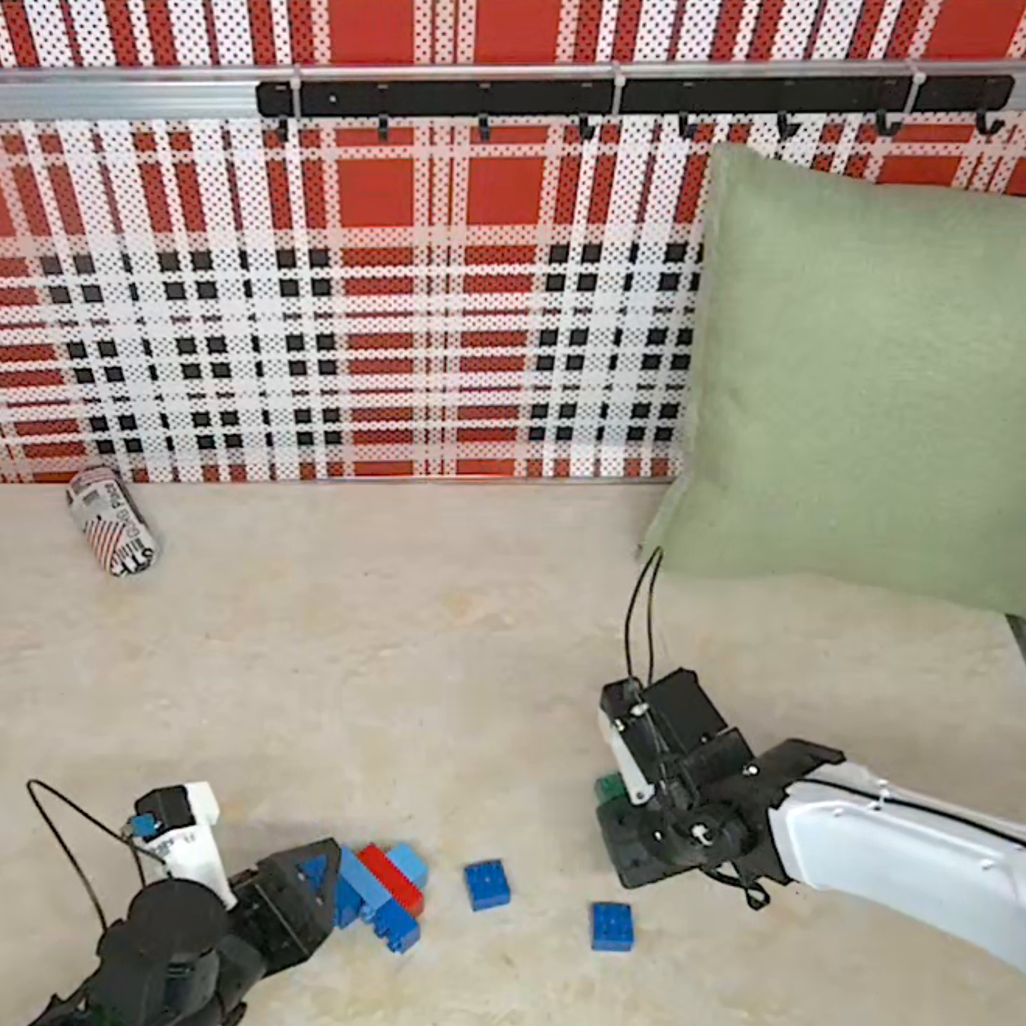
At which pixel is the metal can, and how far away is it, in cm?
(104, 506), 118.5 cm
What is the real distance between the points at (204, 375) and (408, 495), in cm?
25.3
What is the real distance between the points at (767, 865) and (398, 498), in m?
0.686
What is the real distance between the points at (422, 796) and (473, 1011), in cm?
19.1
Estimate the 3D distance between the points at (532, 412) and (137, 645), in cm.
48.4
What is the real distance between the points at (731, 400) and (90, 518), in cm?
64.9
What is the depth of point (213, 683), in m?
1.079
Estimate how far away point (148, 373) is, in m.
1.174
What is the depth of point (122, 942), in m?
0.633
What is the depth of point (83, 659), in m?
1.111
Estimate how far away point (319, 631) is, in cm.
113.2
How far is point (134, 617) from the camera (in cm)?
113.7
